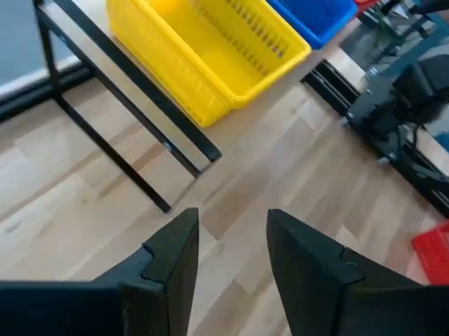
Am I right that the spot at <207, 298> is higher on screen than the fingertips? nope
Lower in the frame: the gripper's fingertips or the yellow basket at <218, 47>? the gripper's fingertips
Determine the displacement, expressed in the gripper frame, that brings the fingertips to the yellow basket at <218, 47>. 3 millimeters left; 69 millimeters up; 234 millimeters forward
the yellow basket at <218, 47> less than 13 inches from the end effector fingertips yep
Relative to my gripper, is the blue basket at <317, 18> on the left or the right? right
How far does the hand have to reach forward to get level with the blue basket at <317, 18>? approximately 334 millimeters
